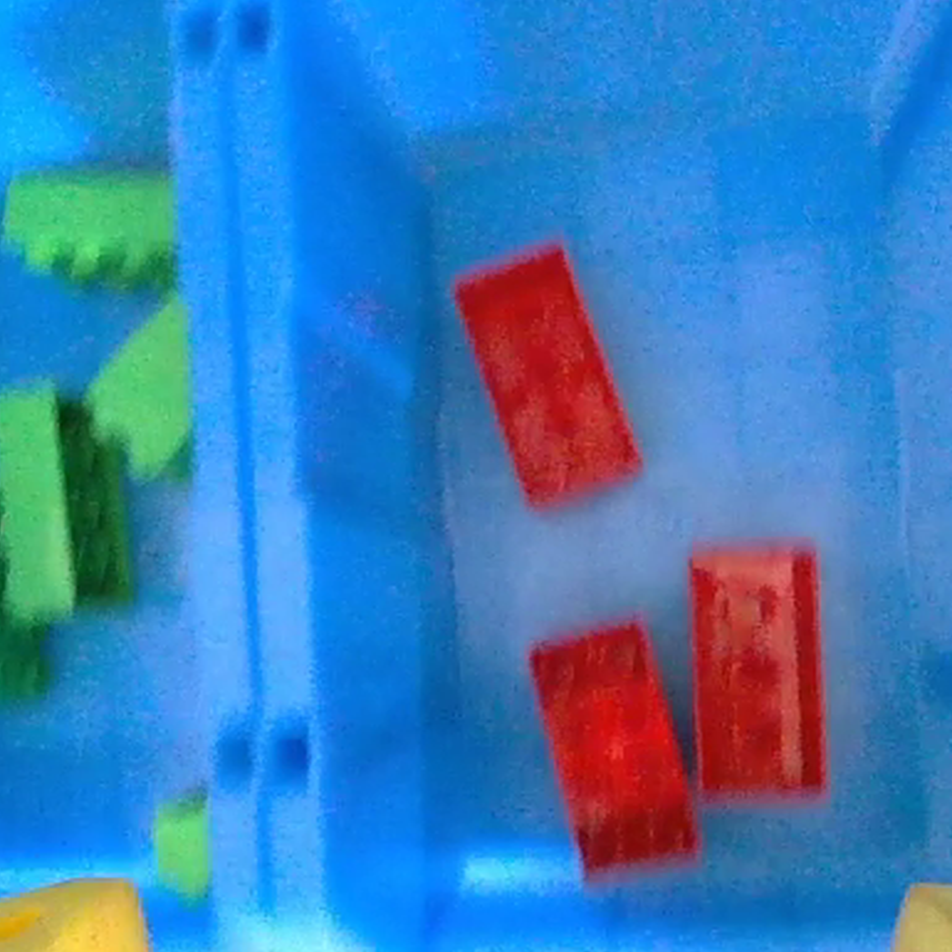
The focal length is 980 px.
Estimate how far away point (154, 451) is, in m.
0.264
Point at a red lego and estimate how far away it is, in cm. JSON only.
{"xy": [532, 340], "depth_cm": 26.5}
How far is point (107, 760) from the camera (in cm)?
29.6
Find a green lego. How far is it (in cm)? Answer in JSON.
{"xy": [82, 223], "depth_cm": 26.9}
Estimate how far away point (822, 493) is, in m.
0.264
